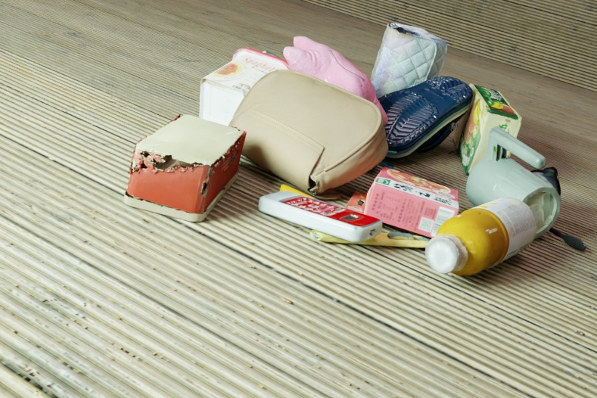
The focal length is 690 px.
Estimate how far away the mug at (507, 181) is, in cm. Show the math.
Opposite edges: (469, 171), (558, 216)
True span ≈ 13.1 cm
Span in the image = sqrt((558 - 469)^2 + (216 - 171)^2) = 100 px
Depth = focal length * true span / span in the image = 690 * 13.1 / 100 = 90.4 cm
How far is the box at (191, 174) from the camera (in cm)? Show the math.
Opposite edges: (134, 149), (235, 176)
True span ≈ 11.5 cm
Span in the image = sqrt((235 - 134)^2 + (176 - 149)^2) = 105 px
Depth = focal length * true span / span in the image = 690 * 11.5 / 105 = 75.6 cm
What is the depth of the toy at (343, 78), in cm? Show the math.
Opposite edges: (282, 54), (384, 111)
True span ≈ 17.5 cm
Span in the image = sqrt((384 - 282)^2 + (111 - 54)^2) = 117 px
Depth = focal length * true span / span in the image = 690 * 17.5 / 117 = 103.2 cm
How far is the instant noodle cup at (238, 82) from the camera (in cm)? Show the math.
Opposite edges: (199, 117), (268, 53)
True span ≈ 13.9 cm
Span in the image = sqrt((268 - 199)^2 + (117 - 53)^2) = 94 px
Depth = focal length * true span / span in the image = 690 * 13.9 / 94 = 102.0 cm
